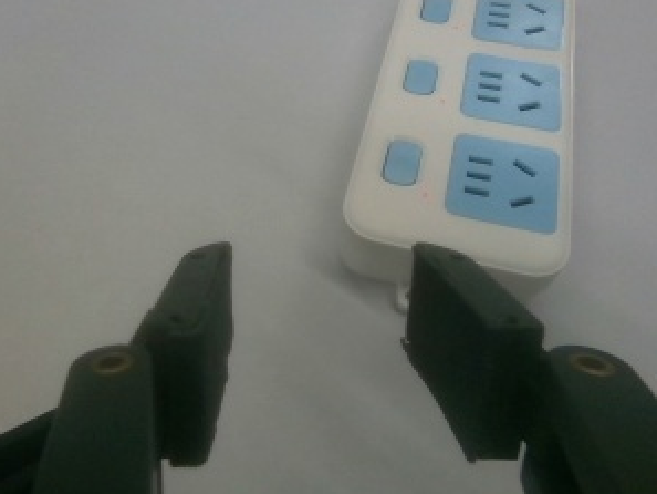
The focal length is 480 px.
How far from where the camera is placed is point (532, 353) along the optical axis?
0.074 m

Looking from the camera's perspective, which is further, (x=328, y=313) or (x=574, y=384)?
(x=328, y=313)

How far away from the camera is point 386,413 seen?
0.156 meters

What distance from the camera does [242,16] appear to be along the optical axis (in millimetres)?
246

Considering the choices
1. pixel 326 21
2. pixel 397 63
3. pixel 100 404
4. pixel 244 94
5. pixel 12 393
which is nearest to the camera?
pixel 100 404

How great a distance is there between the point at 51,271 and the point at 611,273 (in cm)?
20.7

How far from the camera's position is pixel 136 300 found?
0.169 meters

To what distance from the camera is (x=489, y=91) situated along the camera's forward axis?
184 millimetres

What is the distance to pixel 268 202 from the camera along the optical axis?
192 mm

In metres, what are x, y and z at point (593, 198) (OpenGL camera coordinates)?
(0.103, 0.019, -0.200)

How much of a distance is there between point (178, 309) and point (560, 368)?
57 millimetres

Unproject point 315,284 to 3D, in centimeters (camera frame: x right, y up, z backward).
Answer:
(-0.5, -1.4, -17.6)

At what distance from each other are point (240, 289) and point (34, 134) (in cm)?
12.4

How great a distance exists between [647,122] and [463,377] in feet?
0.639

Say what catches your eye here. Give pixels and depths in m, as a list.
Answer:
- strip [474, 127]: 0.176 m

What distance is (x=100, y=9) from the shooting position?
9.67 inches

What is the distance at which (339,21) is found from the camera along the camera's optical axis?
24.6cm

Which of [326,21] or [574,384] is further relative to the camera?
[326,21]
